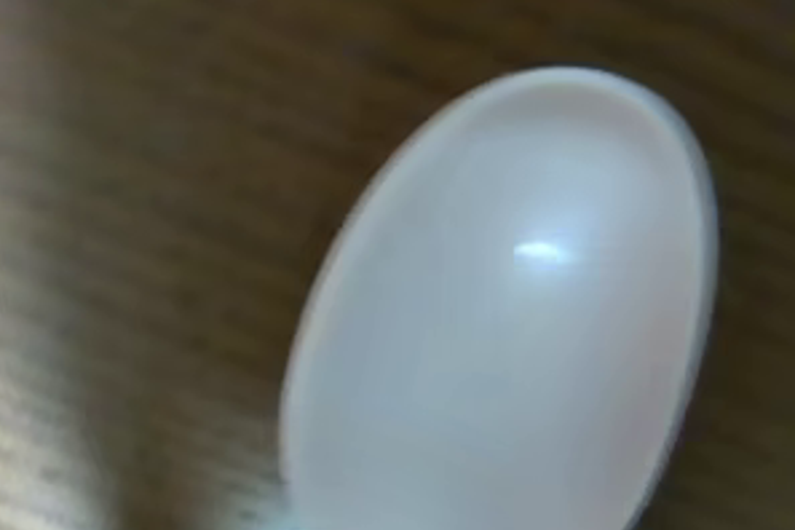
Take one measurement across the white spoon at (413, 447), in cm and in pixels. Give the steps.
Actual span ≈ 3.4 cm
Edge pixels: (283, 404), (633, 521)
Span in pixels = √((633 − 283)² + (521 − 404)²) = 369 px
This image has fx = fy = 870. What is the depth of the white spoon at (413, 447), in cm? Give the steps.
Distance = focal length × actual span ÷ span in pixels = 870 × 3.4 ÷ 369 = 8.0 cm
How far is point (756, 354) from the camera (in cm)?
7.9
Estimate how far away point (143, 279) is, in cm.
8.2
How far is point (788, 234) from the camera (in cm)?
7.4
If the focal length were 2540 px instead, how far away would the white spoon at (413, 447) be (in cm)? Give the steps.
Distance = focal length × actual span ÷ span in pixels = 2540 × 3.4 ÷ 369 = 23.4 cm
